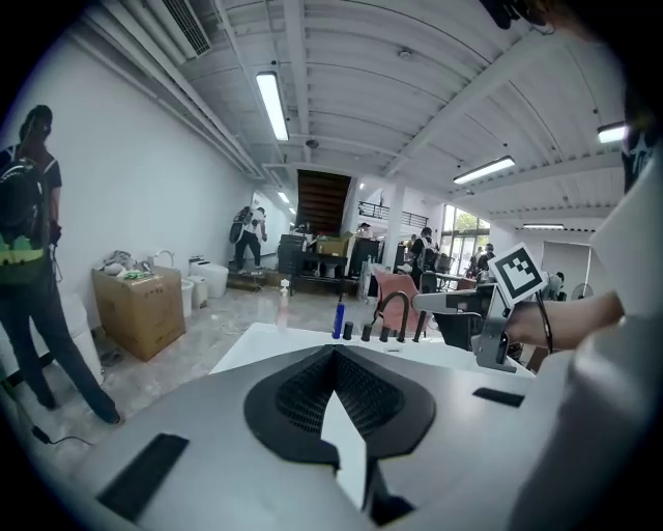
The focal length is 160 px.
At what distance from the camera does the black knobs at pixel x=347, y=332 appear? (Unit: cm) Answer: 74.7 centimeters
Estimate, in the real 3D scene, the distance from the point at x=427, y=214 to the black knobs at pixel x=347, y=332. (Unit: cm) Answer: 786.3 centimeters
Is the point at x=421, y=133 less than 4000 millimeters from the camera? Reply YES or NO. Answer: YES
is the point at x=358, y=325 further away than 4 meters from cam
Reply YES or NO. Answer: NO
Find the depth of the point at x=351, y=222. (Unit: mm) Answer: 3518 millimeters
